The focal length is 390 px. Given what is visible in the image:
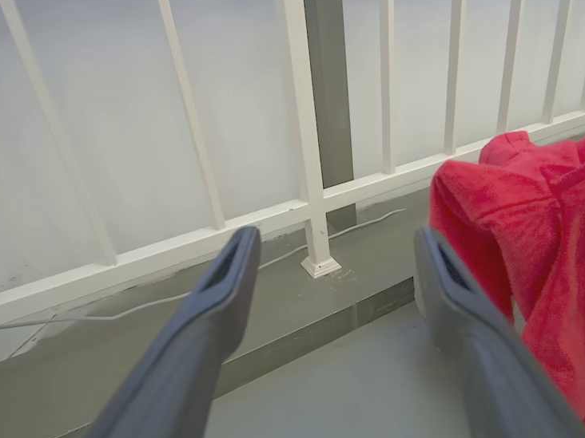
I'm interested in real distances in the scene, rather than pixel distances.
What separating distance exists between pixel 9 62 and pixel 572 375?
35.89 inches

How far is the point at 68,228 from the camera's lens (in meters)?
0.890

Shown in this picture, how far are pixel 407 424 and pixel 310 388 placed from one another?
0.607 ft

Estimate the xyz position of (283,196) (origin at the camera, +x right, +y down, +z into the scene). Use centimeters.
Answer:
(-2.3, -6.2, 108.0)

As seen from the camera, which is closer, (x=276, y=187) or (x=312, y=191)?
(x=312, y=191)

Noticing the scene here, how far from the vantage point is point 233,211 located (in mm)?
1022

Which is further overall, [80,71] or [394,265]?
[394,265]

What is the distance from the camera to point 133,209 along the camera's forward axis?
3.051ft

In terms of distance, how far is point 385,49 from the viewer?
2.513 ft

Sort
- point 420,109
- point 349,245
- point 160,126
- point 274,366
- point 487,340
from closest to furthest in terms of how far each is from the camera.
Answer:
1. point 487,340
2. point 274,366
3. point 160,126
4. point 349,245
5. point 420,109

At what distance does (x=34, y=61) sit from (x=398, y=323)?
78.1cm

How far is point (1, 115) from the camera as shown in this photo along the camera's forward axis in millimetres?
754

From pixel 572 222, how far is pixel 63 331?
37.36 inches

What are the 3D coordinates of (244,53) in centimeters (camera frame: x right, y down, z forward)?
(-10.8, -37.7, 88.8)

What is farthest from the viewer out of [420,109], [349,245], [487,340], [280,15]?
[420,109]

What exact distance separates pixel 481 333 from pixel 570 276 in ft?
0.389

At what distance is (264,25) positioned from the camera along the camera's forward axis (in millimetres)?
882

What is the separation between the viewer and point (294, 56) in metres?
0.682

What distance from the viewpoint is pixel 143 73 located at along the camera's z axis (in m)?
0.823

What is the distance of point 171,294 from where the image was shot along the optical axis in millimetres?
919

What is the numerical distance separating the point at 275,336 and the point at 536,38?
1.096m

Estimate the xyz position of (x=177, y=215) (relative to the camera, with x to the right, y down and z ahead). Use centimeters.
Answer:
(-28.0, -0.8, 98.4)

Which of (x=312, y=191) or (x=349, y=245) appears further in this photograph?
(x=349, y=245)
